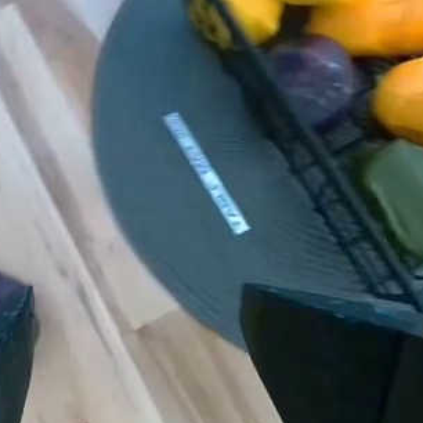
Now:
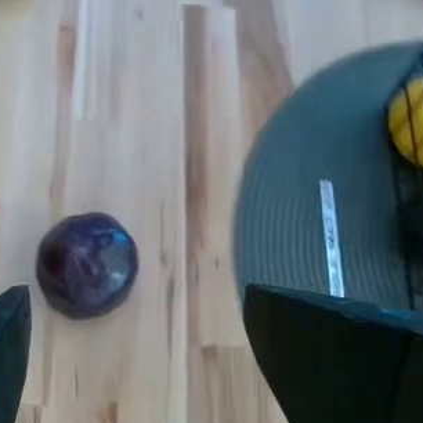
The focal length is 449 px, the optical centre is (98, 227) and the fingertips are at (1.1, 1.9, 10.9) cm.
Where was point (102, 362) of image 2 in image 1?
[57, 395]
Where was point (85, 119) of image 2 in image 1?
out of view
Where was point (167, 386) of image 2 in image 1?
[123, 383]
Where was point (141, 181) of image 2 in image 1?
[7, 209]
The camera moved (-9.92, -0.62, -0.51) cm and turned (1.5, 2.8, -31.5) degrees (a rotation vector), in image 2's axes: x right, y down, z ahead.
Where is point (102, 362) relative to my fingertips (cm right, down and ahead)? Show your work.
In image 1: (57, 395)
Lens distortion: small
With the camera's turn undone = (57, 395) rotated by (-1.5, -2.8, 31.5) degrees = (-51, 357)
Shift in x = -51 − 102 = -153 px
Pixels from centre = -51 − 98 = -149 px
Depth = (focal length × move right − pixels from centre × move ahead) / shift = (449 × (-9.92) − (-149) × (-0.51)) / (-153) = (-4454.08 − 75.99) / (-153) = -4530.07 / (-153) = 29.6 cm
Right of the camera = (x − centre x) × depth / focal length = (102 − 98) × 29.6 / 449 = 0.3 cm
Down from the camera = (y − centre y) × depth / focal length = (362 − 227) × 29.6 / 449 = 8.9 cm
Offset = (right, down, depth) − fingertips = (0.3, 8.9, 29.6) − (1.1, 1.9, 10.9) = (-0.8, 7.0, 18.7) cm
Between the fingers? no
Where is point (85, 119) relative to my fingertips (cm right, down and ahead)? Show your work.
In image 1: out of view, so can't triangulate
Depth by eye ≈ 34.7 cm
Right of the camera = (x − centre x) × depth / focal length = (85 − 98) × 34.7 / 449 = -1.0 cm
Down from the camera = (y − centre y) × depth / focal length = (119 − 227) × 34.7 / 449 = -8.3 cm
Offset = (right, down, depth) − fingertips = (-1.0, -8.3, 34.7) − (1.1, 1.9, 10.9) = (-2.1, -10.2, 23.8) cm
Between the fingers? no
